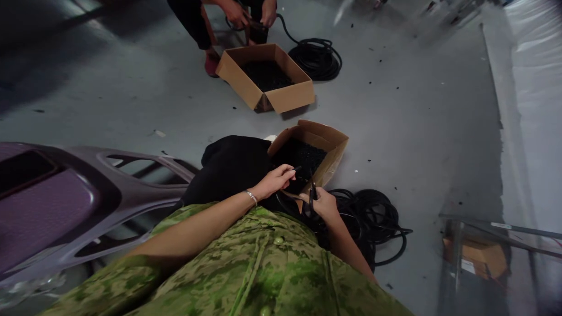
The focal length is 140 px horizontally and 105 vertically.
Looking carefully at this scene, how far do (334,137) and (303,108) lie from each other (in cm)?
49.6

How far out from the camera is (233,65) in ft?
2.795

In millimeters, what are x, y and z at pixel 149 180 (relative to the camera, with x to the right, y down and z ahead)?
(-631, 143, 822)

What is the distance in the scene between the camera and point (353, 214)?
2.227ft

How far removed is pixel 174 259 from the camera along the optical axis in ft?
0.804

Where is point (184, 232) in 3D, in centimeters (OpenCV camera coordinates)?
(-15.1, 15.9, 26.2)

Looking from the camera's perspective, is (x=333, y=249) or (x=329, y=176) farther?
(x=329, y=176)

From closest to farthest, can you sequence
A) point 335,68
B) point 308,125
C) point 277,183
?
point 277,183
point 308,125
point 335,68

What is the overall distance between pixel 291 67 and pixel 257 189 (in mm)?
1039

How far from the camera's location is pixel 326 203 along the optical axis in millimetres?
379

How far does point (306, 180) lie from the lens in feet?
2.785

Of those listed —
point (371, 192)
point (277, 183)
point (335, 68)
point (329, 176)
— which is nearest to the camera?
point (277, 183)

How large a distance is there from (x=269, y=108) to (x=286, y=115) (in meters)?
0.124

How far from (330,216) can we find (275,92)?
0.829m

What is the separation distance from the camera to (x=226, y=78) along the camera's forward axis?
92.6 centimetres

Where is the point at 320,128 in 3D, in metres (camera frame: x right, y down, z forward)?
(0.187, -0.183, 0.648)

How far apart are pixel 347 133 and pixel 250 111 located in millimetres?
719

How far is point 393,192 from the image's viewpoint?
974 mm

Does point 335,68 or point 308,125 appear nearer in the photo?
point 308,125

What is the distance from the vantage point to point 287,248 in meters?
0.184

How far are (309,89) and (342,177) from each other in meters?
0.792

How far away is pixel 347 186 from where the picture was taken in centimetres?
93.4

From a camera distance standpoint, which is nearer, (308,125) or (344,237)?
(344,237)
